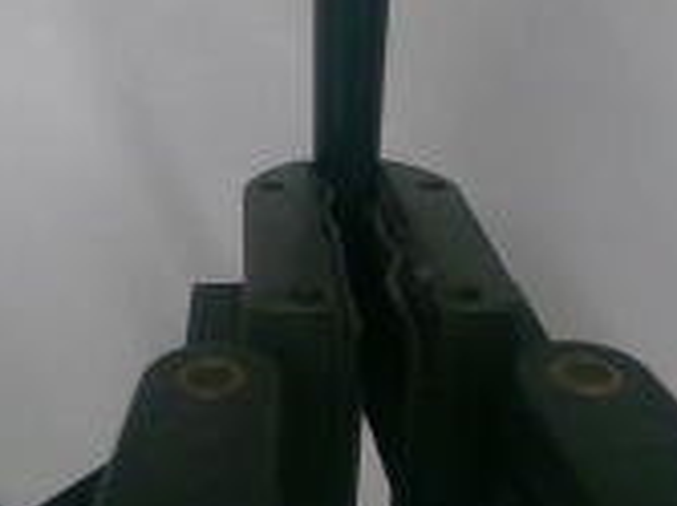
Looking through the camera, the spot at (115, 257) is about 152 mm away.
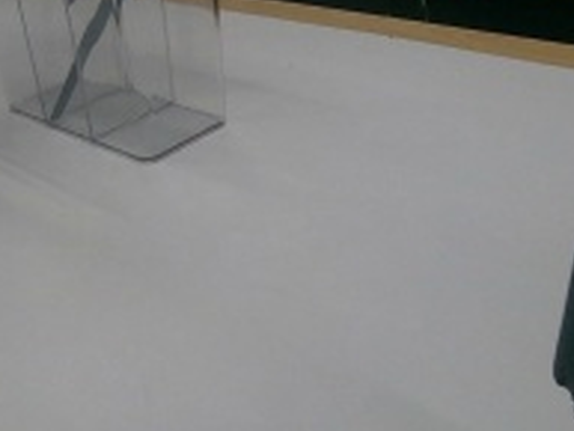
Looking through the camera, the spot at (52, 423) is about 175 mm away.
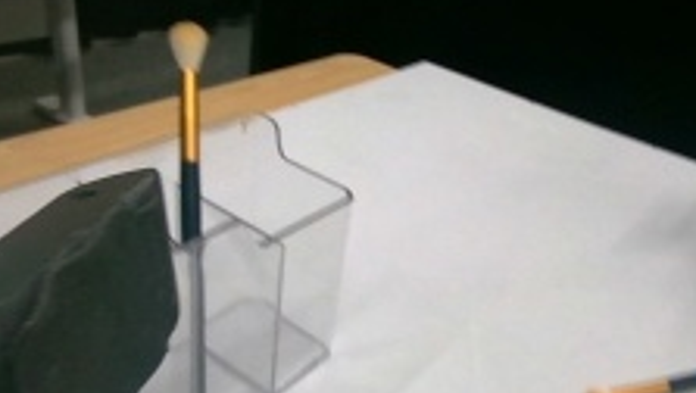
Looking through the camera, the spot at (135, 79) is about 2263 mm away.
